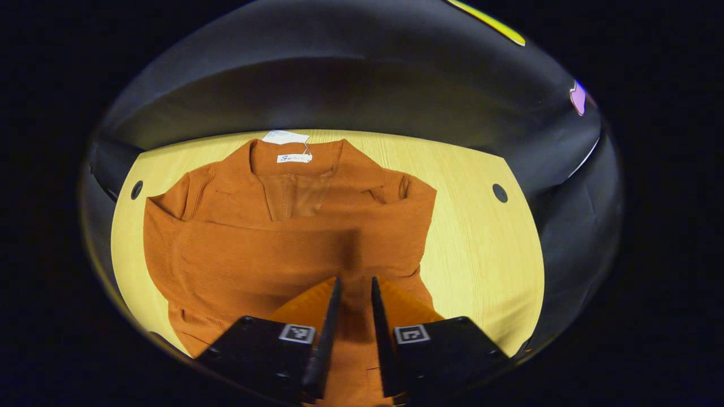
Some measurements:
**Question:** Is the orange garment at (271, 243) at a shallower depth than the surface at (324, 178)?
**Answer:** yes

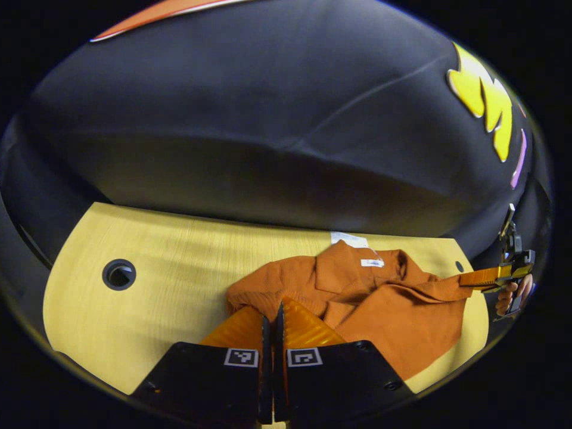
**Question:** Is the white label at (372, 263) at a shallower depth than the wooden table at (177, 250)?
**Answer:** no

